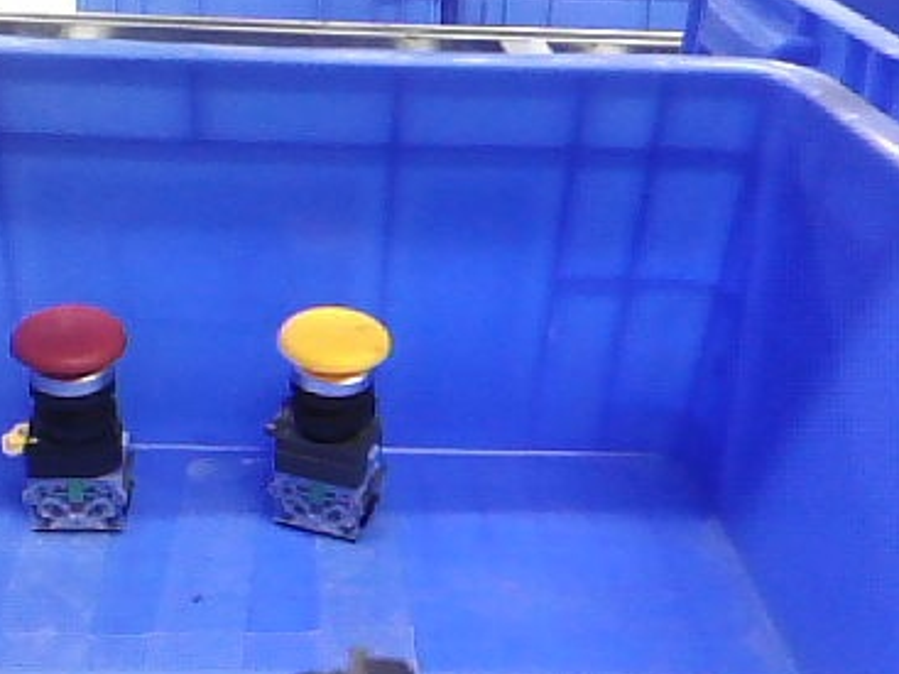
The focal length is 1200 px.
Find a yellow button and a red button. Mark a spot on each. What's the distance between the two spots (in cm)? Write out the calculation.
Yellow button: pixel (331, 344), depth ≈ 39.6 cm
Red button: pixel (67, 339), depth ≈ 39.2 cm
Difference in the image plane ≈ 8.6 cm
Depth difference = 39.6 - 39.2 = 0.4 cm
Distance = √(difference in the image plane² + depth difference²) = √(8.6² + 0.4²) = 8.6 cm
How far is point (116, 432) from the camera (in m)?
0.412
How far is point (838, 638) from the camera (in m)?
0.354
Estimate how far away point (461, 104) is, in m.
0.404
